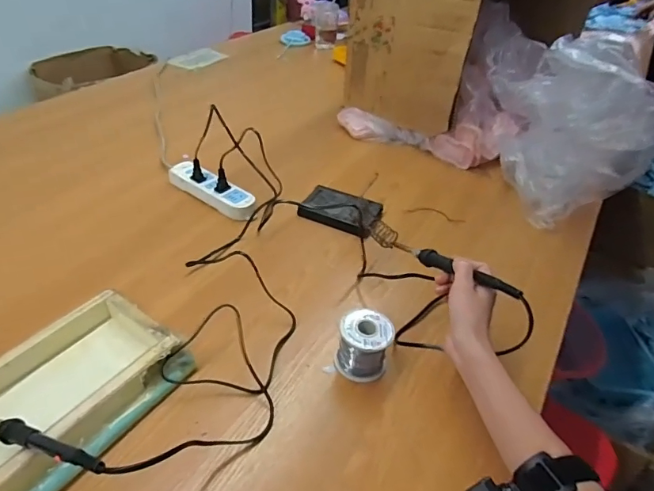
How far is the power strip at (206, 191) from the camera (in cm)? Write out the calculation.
Edge pixels: (170, 168), (252, 213)
True size ~ 16.9 cm
Size in the image = sqrt((252 - 170)**2 + (213 - 168)**2) = 94 px
Focal length ~ 450 px
Distance = focal length * true size / size in the image = 450 * 16.9 / 94 = 80.9 cm
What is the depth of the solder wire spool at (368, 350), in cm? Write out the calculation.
Edge pixels: (365, 308), (365, 382)
True size ~ 8.9 cm
Size in the image = 382 - 308 = 74 px
Distance = focal length * true size / size in the image = 450 * 8.9 / 74 = 54.1 cm
